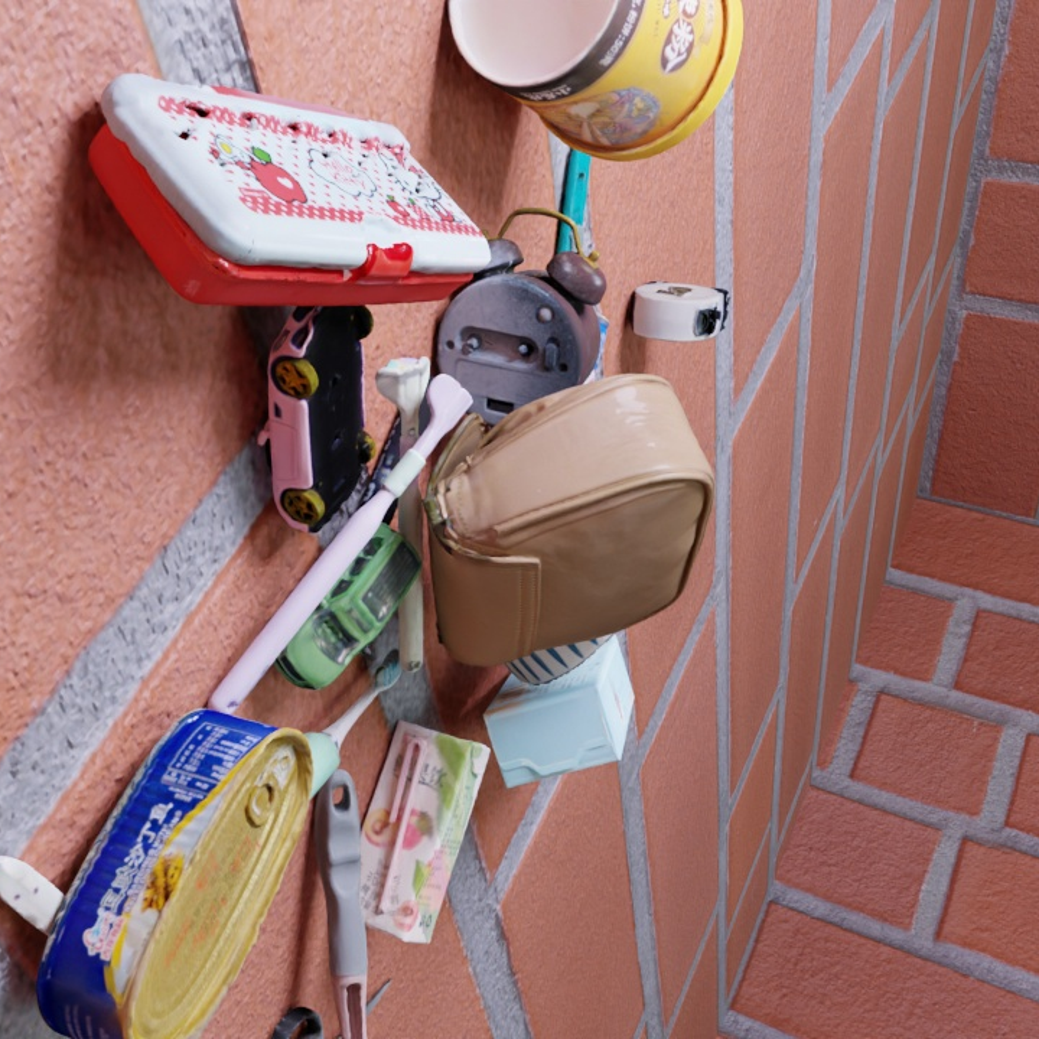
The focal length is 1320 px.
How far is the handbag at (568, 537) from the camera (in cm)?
69.5
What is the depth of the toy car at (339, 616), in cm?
64.0
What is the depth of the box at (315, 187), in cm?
51.1
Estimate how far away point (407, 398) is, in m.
0.67
